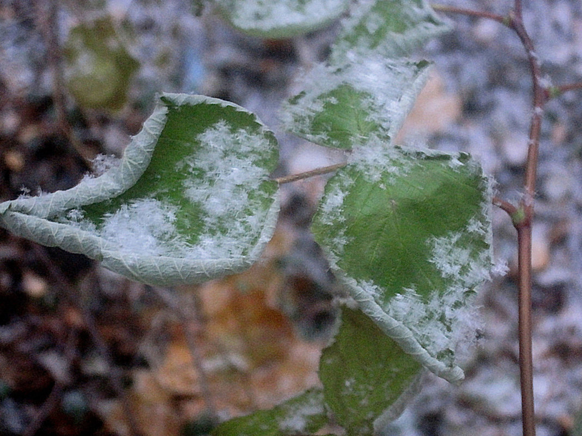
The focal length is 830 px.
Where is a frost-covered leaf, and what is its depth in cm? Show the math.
Location: (410, 244)
Edges: (381, 143), (447, 378)
Span in pixels = √((447 - 381)² + (378 - 143)²) = 244 px
Actual span ≈ 5.9 cm
Distance = focal length × actual span / span in pixels = 830 × 5.9 / 244 = 20.1 cm
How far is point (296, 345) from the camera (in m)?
0.432
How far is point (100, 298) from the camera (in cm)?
43.5
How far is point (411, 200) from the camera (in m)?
0.199
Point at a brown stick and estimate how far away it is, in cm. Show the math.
Location: (469, 13)
Edges: (430, 6), (506, 19)
Span in pixels = √((506 - 430)² + (19 - 6)²) = 77 px
Actual span ≈ 2.4 cm
Distance = focal length × actual span / span in pixels = 830 × 2.4 / 77 = 25.9 cm
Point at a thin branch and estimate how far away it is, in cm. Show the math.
Location: (536, 111)
Edges: (520, 16), (531, 216)
Span in pixels = √((531 - 520)² + (216 - 16)²) = 200 px
Actual span ≈ 5.8 cm
Distance = focal length × actual span / span in pixels = 830 × 5.8 / 200 = 24.1 cm
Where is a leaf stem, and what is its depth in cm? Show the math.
Location: (309, 173)
Edges: (276, 181), (347, 164)
Span in pixels = √((347 - 276)² + (181 - 164)²) = 73 px
Actual span ≈ 1.8 cm
Distance = focal length × actual span / span in pixels = 830 × 1.8 / 73 = 20.5 cm
